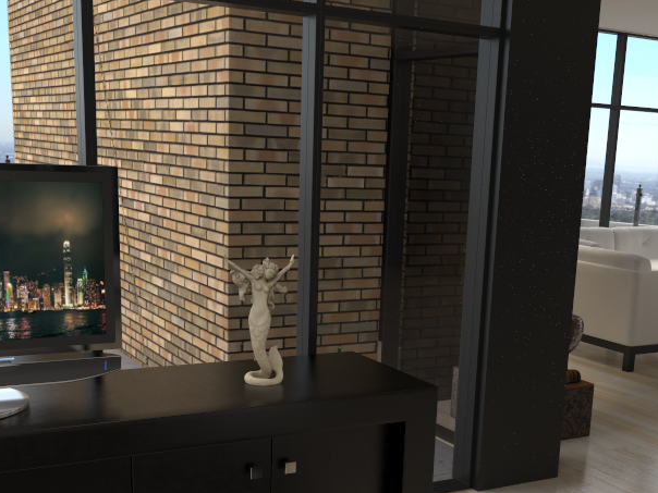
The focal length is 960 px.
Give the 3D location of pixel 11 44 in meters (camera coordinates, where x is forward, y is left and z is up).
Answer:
(3.33, 1.02, 0.64)

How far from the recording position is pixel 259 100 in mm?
3748

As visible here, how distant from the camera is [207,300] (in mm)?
3730

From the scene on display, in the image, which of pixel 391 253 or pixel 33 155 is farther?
pixel 391 253

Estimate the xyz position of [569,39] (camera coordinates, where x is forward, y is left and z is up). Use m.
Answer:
(4.27, -1.04, 0.89)

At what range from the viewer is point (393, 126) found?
4.03 metres

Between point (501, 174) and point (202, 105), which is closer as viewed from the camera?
point (202, 105)

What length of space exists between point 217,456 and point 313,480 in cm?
37

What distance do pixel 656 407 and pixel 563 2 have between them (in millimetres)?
2873

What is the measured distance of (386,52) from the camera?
3.98 metres

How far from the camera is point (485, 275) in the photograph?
4.27 meters

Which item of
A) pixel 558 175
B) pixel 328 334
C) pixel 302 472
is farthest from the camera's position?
pixel 558 175

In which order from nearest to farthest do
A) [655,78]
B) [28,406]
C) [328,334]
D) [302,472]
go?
[28,406]
[302,472]
[328,334]
[655,78]

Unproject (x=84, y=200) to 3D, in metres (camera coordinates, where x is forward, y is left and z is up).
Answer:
(3.00, 0.73, 0.13)

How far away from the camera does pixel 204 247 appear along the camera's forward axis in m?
3.70

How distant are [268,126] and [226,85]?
0.72 ft

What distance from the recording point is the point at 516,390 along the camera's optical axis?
4370mm

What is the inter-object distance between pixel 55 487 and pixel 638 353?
5160 mm

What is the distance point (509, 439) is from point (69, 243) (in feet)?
7.60

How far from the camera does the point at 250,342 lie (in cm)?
383

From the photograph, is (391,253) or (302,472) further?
(391,253)

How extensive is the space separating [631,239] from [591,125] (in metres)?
1.21

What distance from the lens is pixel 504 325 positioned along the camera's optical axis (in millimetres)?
4292
